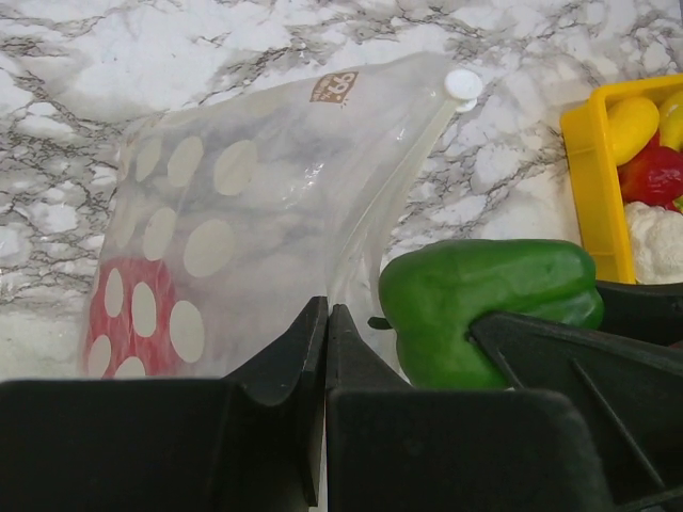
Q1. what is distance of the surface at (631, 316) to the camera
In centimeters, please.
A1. 20.2 cm

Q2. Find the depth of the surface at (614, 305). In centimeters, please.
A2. 20.4 cm

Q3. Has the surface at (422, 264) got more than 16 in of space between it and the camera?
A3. No

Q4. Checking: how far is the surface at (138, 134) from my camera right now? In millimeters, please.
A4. 322 mm

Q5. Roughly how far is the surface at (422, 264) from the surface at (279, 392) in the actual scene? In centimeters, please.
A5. 11.3 cm

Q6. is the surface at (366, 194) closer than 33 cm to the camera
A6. Yes

